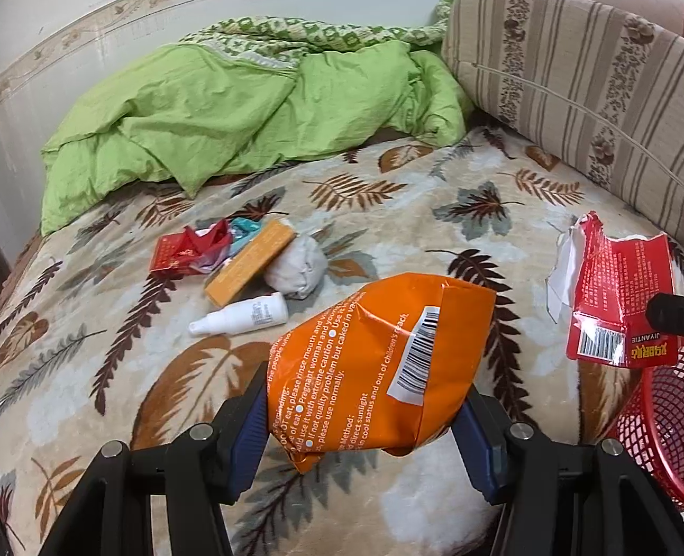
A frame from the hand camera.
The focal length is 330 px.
Q: I'm wondering how far point (334, 535) is from point (399, 419). (in centimeters)
A: 15.1 cm
Q: what is distance of point (339, 489) to the camera
(in centimeters)
A: 18.4 cm
Q: dist point (456, 37) to point (273, 45), in centimeters?
A: 44.2 cm
Q: Depth comparison between point (334, 535) and point (399, 419): which is farther?
A: point (334, 535)
Q: Checking: how far is point (456, 37) from my camera right now, in centimeters?
A: 60.3 cm
